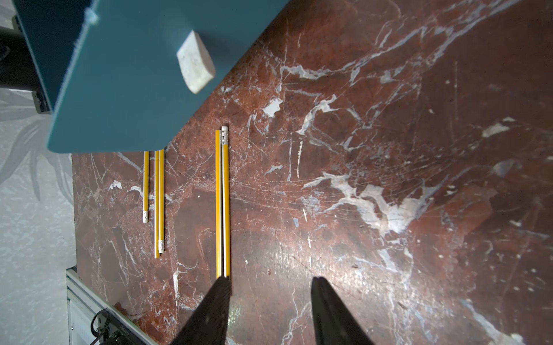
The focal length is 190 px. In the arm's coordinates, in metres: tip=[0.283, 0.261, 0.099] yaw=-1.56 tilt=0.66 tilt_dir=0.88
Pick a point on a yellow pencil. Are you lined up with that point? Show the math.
Yellow pencil: pixel (223, 128)
Going straight down, the gripper lands at: (323, 229)
Offset right in the image ≈ -0.111 m
Offset up in the image ≈ 0.090 m
Image right, in the arm's axes = (cos(yaw), sin(yaw)) = (cos(-1.56), sin(-1.56)) = (0.011, -1.000)
Image up, in the arm's axes = (-sin(yaw), cos(yaw)) = (1.000, 0.011)
Move = offset right × image right + offset up × image up = -0.111 × (0.011, -1.000) + 0.090 × (1.000, 0.011) = (0.089, 0.112) m
New position = tip + move = (0.283, 0.261) + (0.089, 0.112) = (0.372, 0.373) m
Distance to move = √(0.089² + 0.112²) = 0.143 m
Lined up (within 0.02 m)? 0.143 ≥ 0.02, so no
